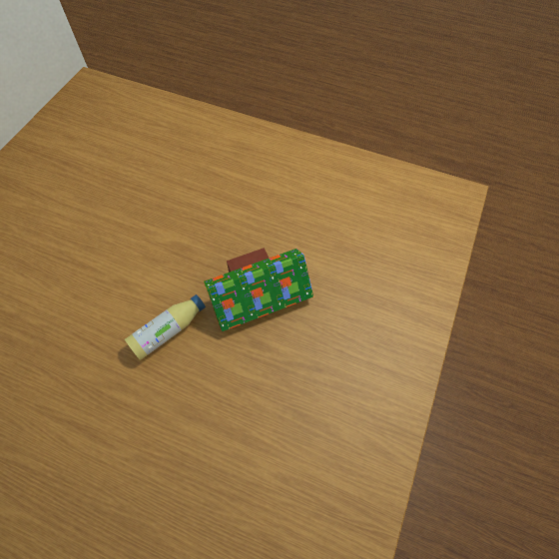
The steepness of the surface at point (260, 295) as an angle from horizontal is 54°.
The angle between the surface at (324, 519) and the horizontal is 0°.
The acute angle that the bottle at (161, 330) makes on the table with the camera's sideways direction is 41°.
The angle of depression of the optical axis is 61°.
